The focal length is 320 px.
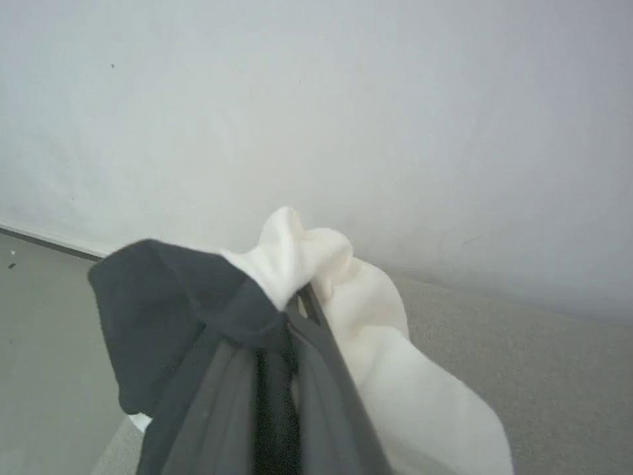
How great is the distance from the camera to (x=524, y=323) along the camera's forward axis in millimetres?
393

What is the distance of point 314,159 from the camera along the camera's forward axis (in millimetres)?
468

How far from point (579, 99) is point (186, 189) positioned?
58.0 cm

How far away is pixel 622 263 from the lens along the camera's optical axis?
1.403 ft

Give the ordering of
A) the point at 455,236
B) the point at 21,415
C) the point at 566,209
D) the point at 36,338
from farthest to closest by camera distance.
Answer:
the point at 36,338
the point at 21,415
the point at 455,236
the point at 566,209

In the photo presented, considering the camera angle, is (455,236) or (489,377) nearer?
(489,377)

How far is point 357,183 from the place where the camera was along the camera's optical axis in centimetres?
47.5

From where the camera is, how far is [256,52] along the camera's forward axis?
38.0cm

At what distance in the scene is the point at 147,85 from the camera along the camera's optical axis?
1.517 feet

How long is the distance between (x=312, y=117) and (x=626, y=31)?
0.30 meters

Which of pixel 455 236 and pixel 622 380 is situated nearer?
pixel 622 380

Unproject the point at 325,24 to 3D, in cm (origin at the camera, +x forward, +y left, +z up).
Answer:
(33.7, -0.9, 22.6)

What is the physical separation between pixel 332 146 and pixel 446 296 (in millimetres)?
243

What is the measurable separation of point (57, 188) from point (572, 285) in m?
1.09

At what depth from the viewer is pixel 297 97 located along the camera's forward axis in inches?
16.05

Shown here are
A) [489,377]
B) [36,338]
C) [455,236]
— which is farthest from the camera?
[36,338]

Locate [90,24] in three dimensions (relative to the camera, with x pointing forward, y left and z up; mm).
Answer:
(415, 319, 302)

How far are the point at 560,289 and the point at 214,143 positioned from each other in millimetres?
559

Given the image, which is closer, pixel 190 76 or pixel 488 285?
pixel 190 76

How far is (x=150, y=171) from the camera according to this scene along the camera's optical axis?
604 mm

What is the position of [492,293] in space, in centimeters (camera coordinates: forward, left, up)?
(54.1, -27.8, -9.0)

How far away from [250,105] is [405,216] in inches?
10.65

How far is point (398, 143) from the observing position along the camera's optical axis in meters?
0.41
